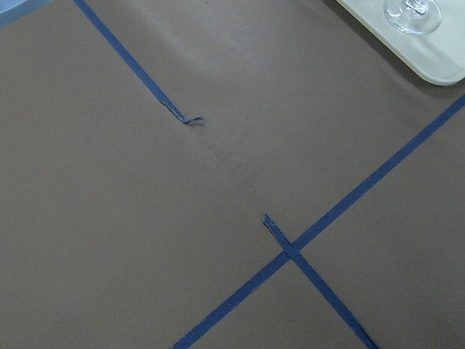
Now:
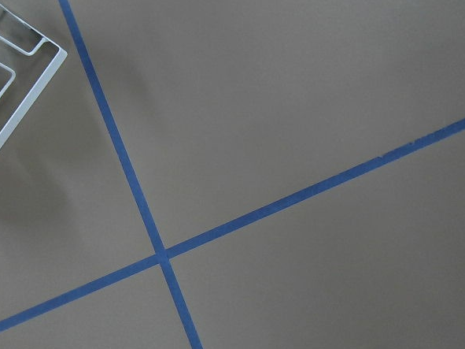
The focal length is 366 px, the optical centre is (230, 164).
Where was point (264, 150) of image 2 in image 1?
out of view
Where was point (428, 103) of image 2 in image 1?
[185, 292]
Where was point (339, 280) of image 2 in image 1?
out of view
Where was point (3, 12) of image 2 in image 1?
out of view
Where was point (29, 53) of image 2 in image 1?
out of view
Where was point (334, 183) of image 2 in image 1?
out of view
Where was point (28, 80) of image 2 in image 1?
out of view
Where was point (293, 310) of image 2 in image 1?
out of view
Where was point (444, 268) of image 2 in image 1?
out of view
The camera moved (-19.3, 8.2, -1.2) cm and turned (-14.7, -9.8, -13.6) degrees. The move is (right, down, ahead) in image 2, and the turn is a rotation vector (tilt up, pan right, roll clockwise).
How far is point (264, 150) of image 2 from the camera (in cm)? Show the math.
In image 1: out of view, so can't triangulate
Depth ≈ 37.0 cm
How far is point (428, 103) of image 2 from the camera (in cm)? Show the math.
In image 1: (185, 292)
Lens distortion: small
With the camera's turn undone = (185, 292) rotated by (14.7, 9.8, 13.6) degrees = (232, 187)
Parallax in x = 232 − 428 = -196 px
Pixels from centre = 232 − 230 = 2 px
Depth = (focal length × move right − pixels from centre × move ahead) / parallax = (366 × (-19.3) − 2 × (-1.2)) / (-196) = (-7063.8 − (-2.4)) / (-196) = -7061.4 / (-196) = 36.0 cm
